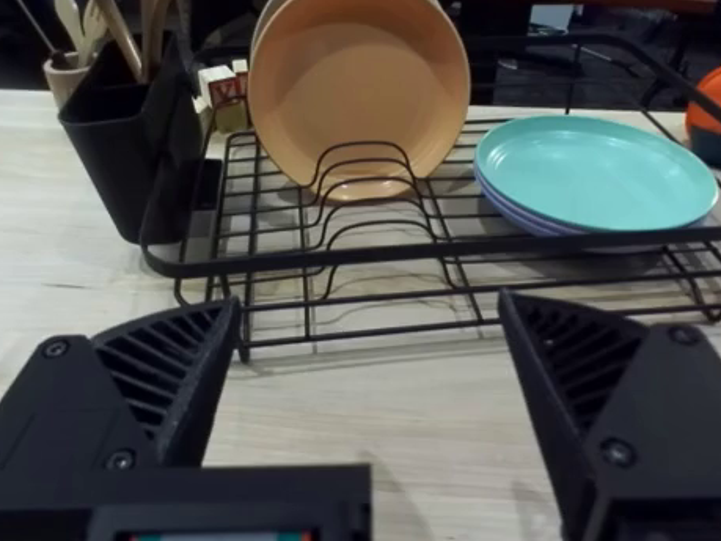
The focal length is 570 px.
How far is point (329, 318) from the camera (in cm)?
38.8
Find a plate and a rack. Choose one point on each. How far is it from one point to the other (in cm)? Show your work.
Plate: pixel (583, 170), depth ≈ 47.4 cm
Rack: pixel (318, 260), depth ≈ 29.4 cm
Offset in the image plane ≈ 21.7 cm
Depth offset = 47.4 - 29.4 = 18.0 cm
Total distance = sqrt(offset in the image plane^2 + depth offset^2) = sqrt(21.7^2 + 18.0^2) = 28.2 cm
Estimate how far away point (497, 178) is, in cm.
45.0
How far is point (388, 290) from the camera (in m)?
0.408
